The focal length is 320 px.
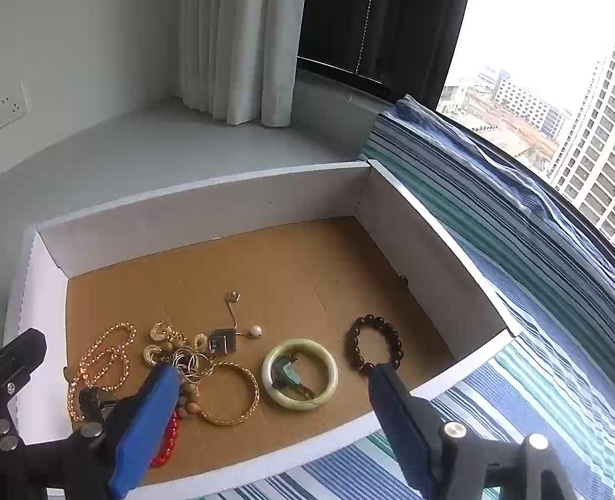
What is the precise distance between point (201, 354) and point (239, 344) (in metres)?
0.042

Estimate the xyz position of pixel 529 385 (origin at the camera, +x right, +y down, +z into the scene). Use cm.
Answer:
(32.7, 18.0, 33.8)

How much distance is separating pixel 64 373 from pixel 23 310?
0.092 meters

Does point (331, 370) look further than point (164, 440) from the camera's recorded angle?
Yes

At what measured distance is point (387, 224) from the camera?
433mm

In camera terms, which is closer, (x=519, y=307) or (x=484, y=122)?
(x=519, y=307)

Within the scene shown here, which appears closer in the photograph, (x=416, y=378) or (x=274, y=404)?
(x=274, y=404)

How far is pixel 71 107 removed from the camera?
56.7 centimetres

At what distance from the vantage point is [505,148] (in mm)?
571

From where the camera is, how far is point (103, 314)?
306 mm

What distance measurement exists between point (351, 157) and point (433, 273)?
1.194ft

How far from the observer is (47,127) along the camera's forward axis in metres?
0.541

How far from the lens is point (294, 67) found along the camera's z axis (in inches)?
24.25

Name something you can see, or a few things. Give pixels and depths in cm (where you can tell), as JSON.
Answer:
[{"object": "gold bangle", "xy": [228, 394]}, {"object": "jade bangle", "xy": [300, 374]}, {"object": "dark bracelet", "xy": [373, 343]}, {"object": "white cardboard box", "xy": [195, 208], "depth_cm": 36.2}]

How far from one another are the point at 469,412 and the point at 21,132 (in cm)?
102.5

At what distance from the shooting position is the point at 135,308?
0.321 metres

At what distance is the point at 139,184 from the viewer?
0.492m

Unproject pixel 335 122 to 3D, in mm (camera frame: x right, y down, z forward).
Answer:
(66, -283, 657)
